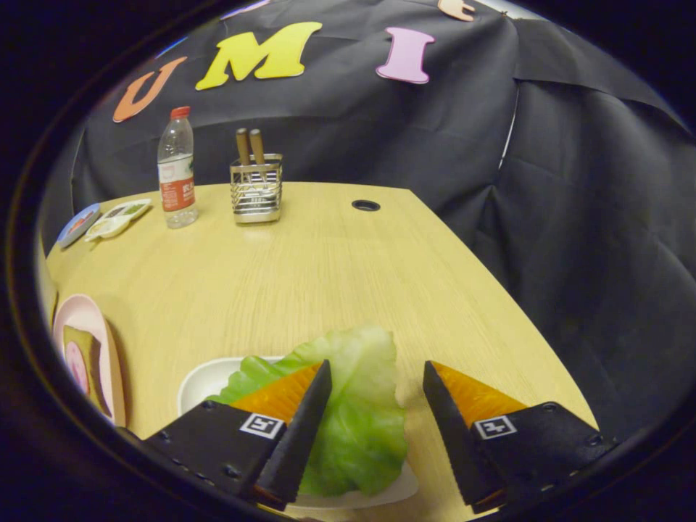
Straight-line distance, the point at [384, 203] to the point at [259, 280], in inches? Around 14.1 inches, point to point.
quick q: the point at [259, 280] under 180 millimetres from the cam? No.
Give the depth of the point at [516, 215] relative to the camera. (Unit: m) I'd estimate 0.592 metres.
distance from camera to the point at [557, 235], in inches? It's 17.5 inches away.
